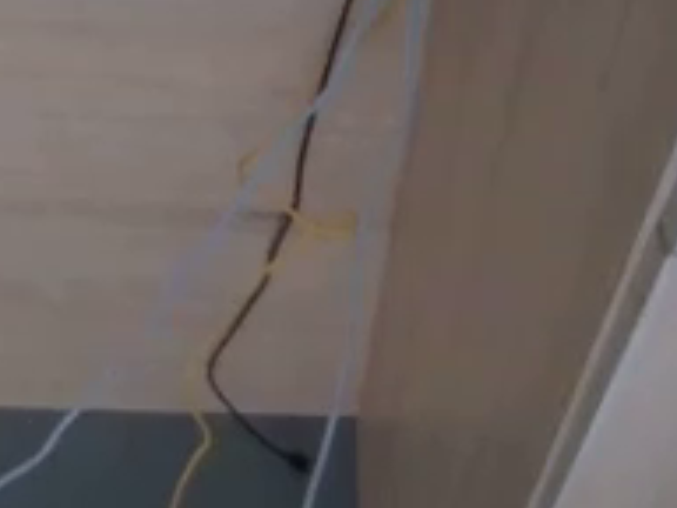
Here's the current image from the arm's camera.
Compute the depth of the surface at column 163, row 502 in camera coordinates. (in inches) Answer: 47.5 in
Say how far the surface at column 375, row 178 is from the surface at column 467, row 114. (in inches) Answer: 10.6 in
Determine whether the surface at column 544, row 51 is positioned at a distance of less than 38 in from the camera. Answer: yes
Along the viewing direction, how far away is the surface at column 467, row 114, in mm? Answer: 754 mm
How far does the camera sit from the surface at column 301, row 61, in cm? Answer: 92.2 cm
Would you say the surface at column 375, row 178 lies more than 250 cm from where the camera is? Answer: no
